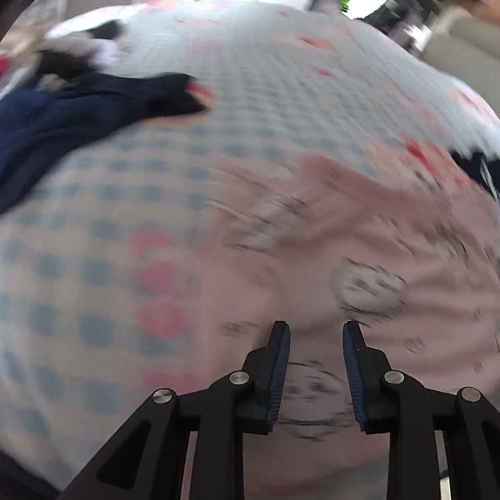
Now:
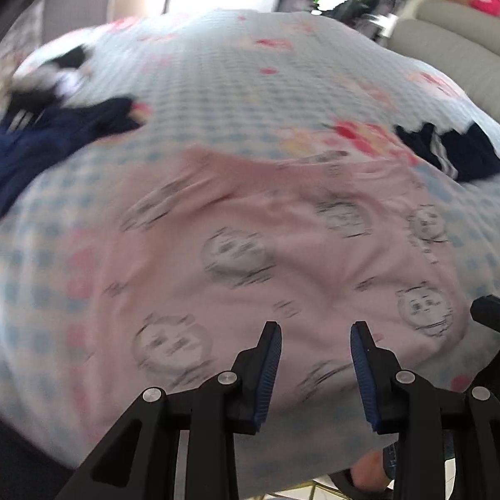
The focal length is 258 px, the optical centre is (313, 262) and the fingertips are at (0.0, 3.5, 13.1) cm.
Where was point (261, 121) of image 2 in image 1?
[340, 128]
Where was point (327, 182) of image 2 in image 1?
[439, 214]
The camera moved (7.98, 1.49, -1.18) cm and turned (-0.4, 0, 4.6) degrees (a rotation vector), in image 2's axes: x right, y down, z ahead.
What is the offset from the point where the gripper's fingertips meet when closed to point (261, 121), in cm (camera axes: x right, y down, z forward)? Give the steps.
Same point in image 1: (340, 128)
Lens distortion: too large to triangulate
Depth by eye ~ 26.6 cm
Right of the camera ~ -6.1 cm
Down from the camera ~ -16.6 cm
From the fingertips = (right, down, depth) - fingertips = (-6.1, -16.6, 26.6) - (0.0, 3.5, 13.1) = (-6.1, -20.1, 13.5) cm
Between the fingers? no
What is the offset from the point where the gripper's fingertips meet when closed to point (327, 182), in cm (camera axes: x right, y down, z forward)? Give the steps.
Same point in image 1: (439, 214)
Lens distortion: too large to triangulate
Depth by eye ~ 18.6 cm
Right of the camera ~ 1.0 cm
Down from the camera ~ -6.0 cm
From the fingertips = (right, down, depth) - fingertips = (1.0, -6.0, 18.6) - (0.0, 3.5, 13.1) = (1.0, -9.5, 5.5) cm
Between the fingers? no
